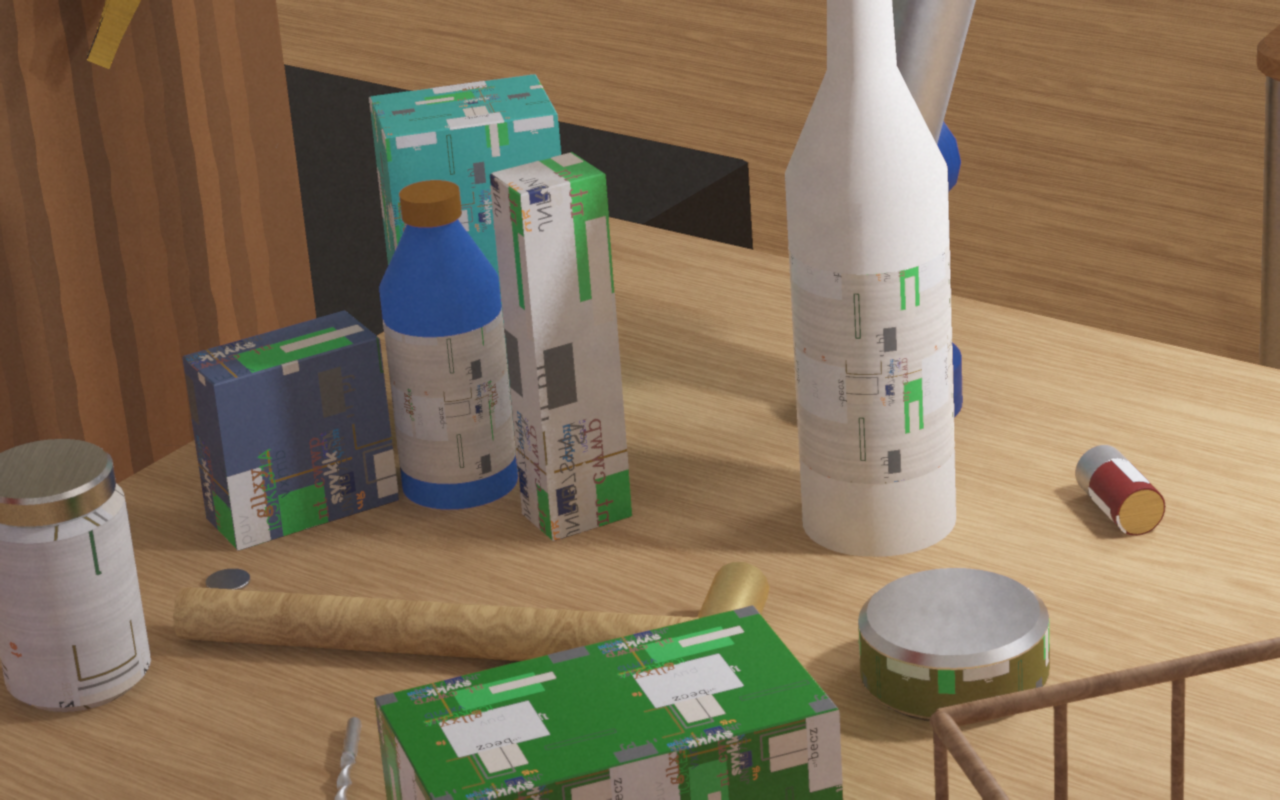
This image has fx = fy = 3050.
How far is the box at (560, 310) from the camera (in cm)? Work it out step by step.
True size: about 19.1 cm
Edges: (545, 159), (582, 531)
Apparent size = sqrt((582 - 545)^2 + (531 - 159)^2) = 374 px
Depth = focal length * true size / apparent size = 3050 * 19.1 / 374 = 155.8 cm
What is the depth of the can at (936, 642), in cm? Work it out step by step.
True size: about 8.7 cm
Edges: (860, 666), (1046, 608)
Apparent size = sqrt((1046 - 860)^2 + (666 - 608)^2) = 195 px
Depth = focal length * true size / apparent size = 3050 * 8.7 / 195 = 136.1 cm
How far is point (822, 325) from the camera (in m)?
1.437
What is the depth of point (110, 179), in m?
1.923
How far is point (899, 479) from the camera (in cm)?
146.4
